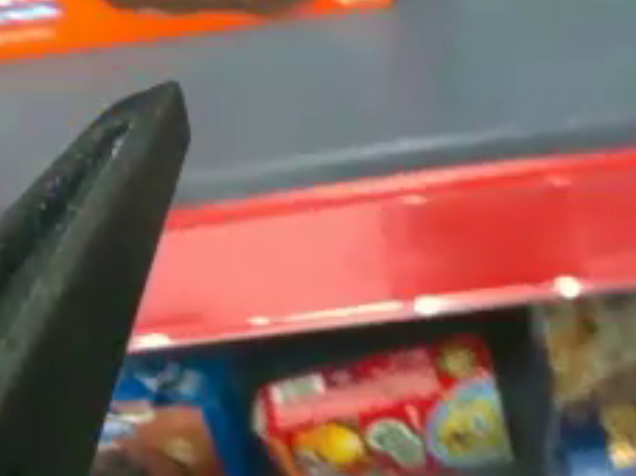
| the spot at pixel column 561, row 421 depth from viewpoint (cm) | 47.7 |
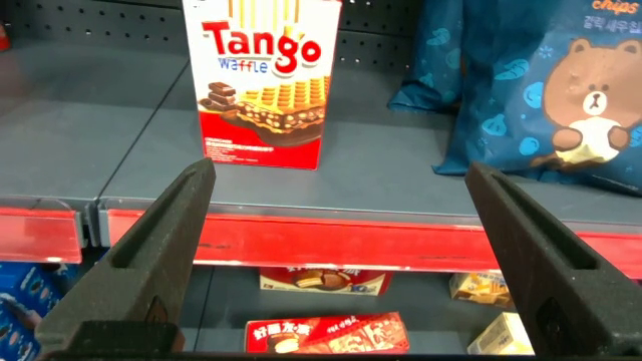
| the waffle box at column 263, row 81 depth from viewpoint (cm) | 26.3 |
